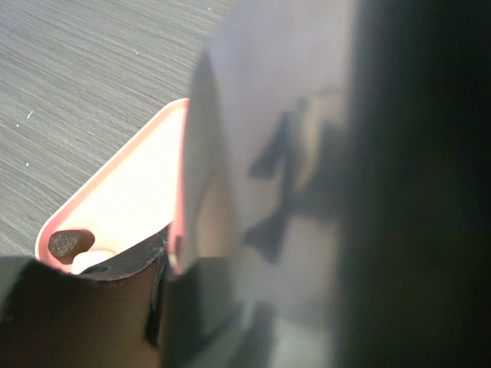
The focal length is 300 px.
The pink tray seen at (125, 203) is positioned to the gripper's left.
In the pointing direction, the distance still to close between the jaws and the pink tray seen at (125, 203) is 3.4 in.
